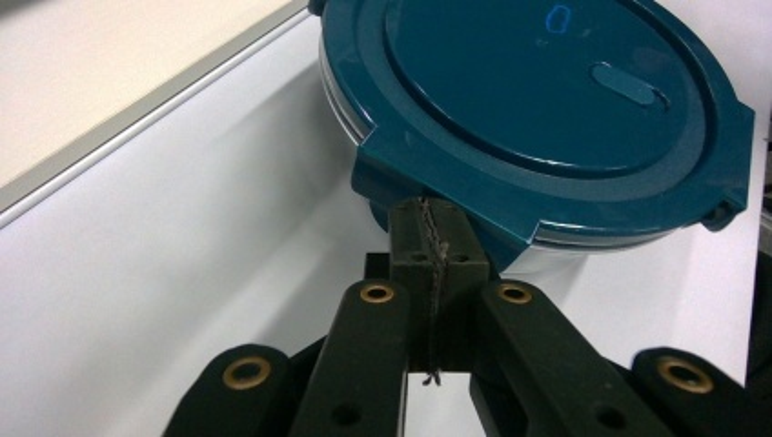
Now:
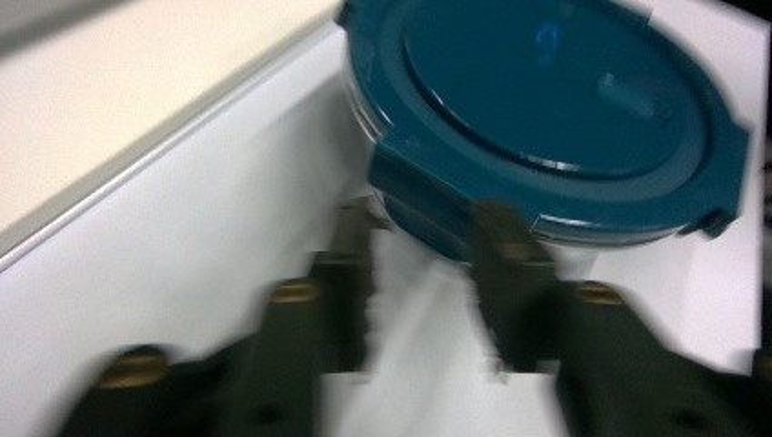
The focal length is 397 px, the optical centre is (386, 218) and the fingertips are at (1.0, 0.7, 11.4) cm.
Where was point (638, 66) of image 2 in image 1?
[636, 49]
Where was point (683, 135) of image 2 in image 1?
[684, 124]
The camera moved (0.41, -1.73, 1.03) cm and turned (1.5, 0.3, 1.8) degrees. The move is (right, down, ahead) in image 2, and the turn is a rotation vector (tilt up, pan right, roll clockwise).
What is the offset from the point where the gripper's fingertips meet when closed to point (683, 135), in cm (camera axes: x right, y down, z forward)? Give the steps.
Match in image 1: (684, 124)
Lens distortion: small
Without the rotation = (684, 124) rotated by (-1.5, -0.3, -1.8) degrees = (676, 126)
Shift in y = 126 - 135 = -9 px, too small to triangulate
Depth by eye: about 14.1 cm
Right of the camera: about 10.7 cm
Down from the camera: about -3.0 cm
From the fingertips = (right, down, depth) - fingertips = (10.7, -3.0, 14.1) - (1.0, 0.7, 11.4) = (9.7, -3.7, 2.7) cm
Is that point where the fingertips would close? no
